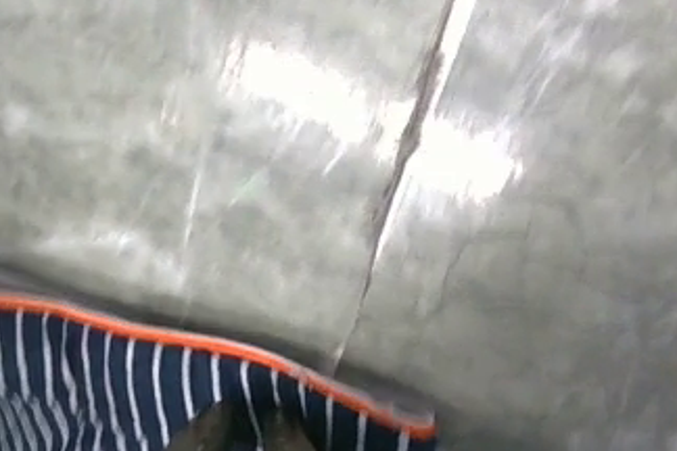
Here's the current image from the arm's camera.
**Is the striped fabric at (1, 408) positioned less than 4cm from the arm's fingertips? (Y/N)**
N

